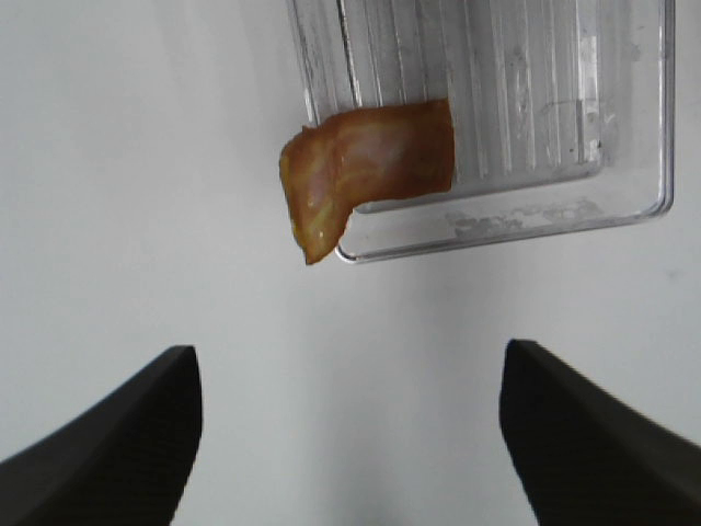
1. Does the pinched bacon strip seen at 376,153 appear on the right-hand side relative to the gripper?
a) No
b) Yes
b) Yes
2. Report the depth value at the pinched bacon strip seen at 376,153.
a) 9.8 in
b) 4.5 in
a) 9.8 in
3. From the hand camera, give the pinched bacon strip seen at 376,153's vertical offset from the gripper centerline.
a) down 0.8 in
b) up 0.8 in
b) up 0.8 in
